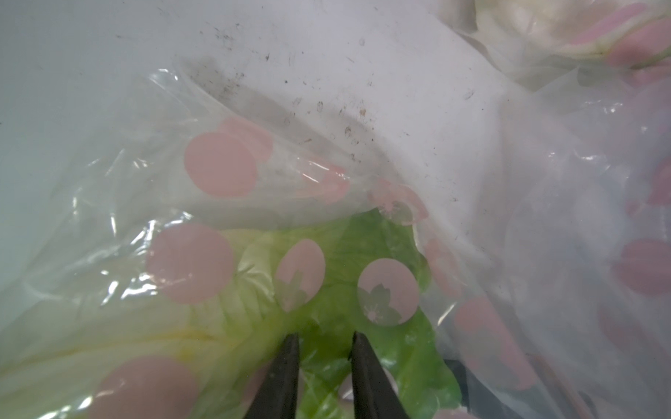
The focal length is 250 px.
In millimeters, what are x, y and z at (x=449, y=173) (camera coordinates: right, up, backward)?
(79, 23, -173)

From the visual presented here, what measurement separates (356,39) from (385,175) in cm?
7.6

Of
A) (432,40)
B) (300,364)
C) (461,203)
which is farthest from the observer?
(461,203)

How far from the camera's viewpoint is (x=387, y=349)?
10.5cm

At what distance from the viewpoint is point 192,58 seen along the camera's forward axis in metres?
0.120

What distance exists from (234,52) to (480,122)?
6.40 inches

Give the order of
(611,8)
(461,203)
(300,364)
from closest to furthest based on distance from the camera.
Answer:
(300,364) < (611,8) < (461,203)

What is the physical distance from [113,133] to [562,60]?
0.801 feet

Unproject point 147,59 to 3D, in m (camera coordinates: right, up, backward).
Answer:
(-0.090, 0.067, -0.115)

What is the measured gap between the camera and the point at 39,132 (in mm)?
105

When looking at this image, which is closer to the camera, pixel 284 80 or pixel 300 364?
pixel 300 364

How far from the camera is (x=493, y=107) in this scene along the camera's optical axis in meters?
0.177

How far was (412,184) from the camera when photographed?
165 millimetres

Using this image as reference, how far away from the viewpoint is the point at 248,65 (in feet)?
0.421

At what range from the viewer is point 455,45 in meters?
0.163

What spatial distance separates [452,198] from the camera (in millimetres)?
176

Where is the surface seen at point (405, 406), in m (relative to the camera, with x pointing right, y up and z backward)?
(0.029, -0.076, -0.103)

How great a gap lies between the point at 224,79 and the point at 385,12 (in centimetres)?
10.1

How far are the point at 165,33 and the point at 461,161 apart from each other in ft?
0.610

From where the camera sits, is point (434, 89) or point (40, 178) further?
point (434, 89)

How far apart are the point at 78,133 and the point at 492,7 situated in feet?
0.711

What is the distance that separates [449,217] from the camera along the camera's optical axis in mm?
177

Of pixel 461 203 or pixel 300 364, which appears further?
pixel 461 203
